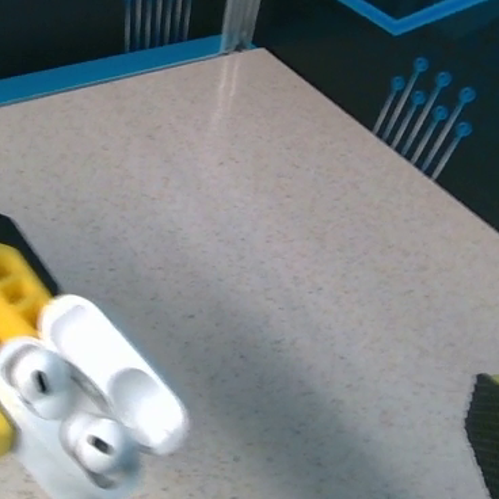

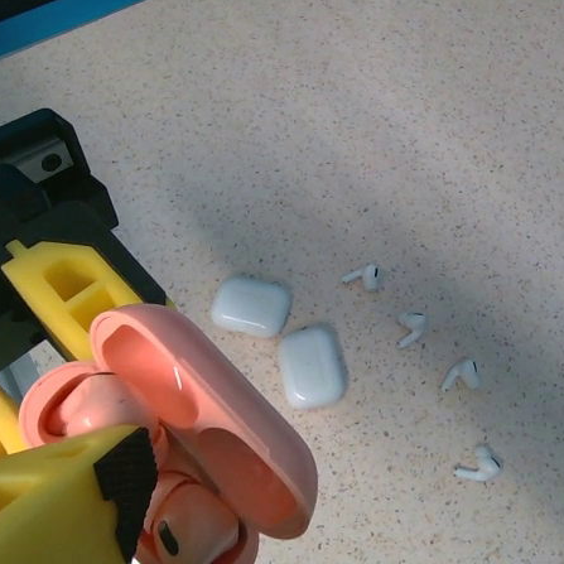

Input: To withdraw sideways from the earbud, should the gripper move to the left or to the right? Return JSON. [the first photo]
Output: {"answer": "right"}
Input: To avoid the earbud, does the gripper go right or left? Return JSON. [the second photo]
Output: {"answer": "left"}
